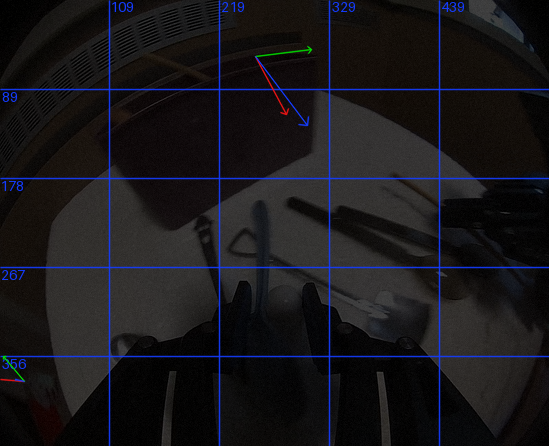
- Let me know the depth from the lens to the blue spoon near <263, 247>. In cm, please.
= 15.2
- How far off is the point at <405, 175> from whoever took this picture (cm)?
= 18.4
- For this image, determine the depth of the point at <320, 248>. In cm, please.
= 14.8
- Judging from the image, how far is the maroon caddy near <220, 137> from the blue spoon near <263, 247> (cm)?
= 8.6
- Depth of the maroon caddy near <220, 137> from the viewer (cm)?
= 13.7
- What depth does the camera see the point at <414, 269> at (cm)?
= 12.9
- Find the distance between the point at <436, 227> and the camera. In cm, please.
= 14.6
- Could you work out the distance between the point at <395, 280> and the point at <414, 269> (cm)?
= 2.0
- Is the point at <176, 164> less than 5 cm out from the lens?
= Nope.
